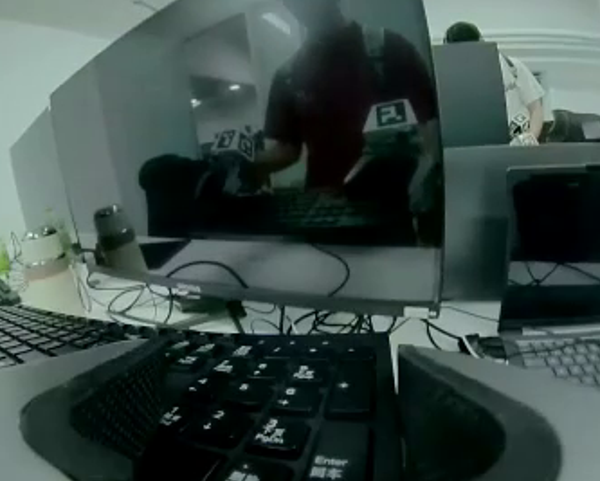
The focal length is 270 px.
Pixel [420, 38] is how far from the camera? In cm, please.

16.8 centimetres

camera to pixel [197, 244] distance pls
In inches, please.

12.6 inches

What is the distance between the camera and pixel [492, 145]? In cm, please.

46.6 centimetres

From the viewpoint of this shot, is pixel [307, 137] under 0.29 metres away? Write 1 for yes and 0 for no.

1

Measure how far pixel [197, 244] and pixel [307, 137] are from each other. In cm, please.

18.8 centimetres

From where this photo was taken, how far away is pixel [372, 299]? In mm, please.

264 millimetres

